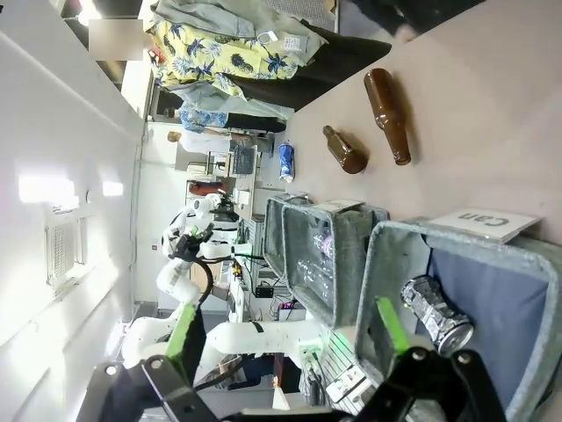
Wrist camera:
Camera-wise, pixel (241,299) or pixel (406,344), which is closer?
Pixel (406,344) sits closer.

Let me check the distance from pixel (101,214) to pixel (384,245). A rough figure will do.
Approximately 164 in.

Depth-wise, how much farther is pixel (248,280) than pixel (384,245)? A rough figure will do.
83 in, approximately.

depth from camera for pixel (101,214)
A rough figure will do.
Roughly 147 in from the viewpoint.

What's the z-distance of pixel (516,254) from the camera? A rough figure will do.
8 in or so.

Estimate how far from the lens pixel (201,30) is. A rough figure will do.
Maybe 39 in.

What distance separates pixel (201,30) from pixel (248,280)? A rough figure will do.
About 77 in, straight-line.

